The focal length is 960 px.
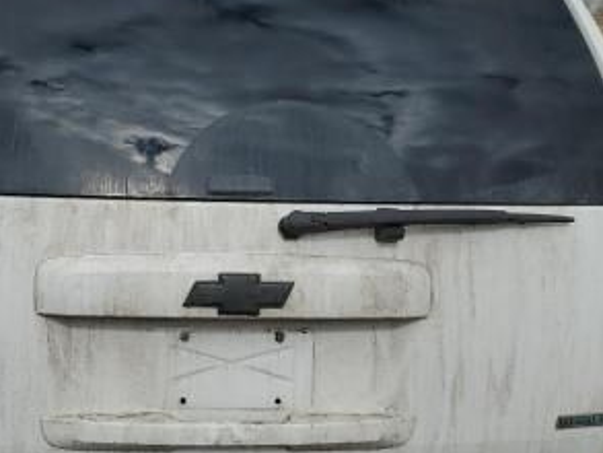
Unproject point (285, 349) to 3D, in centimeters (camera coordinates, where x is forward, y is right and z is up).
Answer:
(216, -4, -28)

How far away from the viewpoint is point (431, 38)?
7.79ft

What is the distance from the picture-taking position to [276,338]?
215 cm

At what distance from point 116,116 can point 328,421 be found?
32.8 inches

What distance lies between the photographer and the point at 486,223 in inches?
87.6

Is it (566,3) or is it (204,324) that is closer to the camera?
(204,324)

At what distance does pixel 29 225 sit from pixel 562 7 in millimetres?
1438

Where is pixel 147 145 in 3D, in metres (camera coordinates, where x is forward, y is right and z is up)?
(2.14, -0.34, 0.18)

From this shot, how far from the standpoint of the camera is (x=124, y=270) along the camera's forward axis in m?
2.04

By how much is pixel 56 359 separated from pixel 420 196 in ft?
2.95

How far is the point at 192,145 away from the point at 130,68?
0.23 meters

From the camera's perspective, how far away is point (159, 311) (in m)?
2.06

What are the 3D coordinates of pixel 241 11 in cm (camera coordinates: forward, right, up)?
(228, -14, 50)

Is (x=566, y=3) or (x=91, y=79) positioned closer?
(x=91, y=79)

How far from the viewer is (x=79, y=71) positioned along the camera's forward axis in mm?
2166

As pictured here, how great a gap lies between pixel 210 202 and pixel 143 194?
15cm

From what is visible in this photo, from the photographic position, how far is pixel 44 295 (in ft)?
6.66

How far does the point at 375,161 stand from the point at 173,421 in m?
0.74

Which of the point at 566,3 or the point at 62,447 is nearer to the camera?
the point at 62,447

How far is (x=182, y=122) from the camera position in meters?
2.17

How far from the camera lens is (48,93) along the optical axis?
7.00 feet
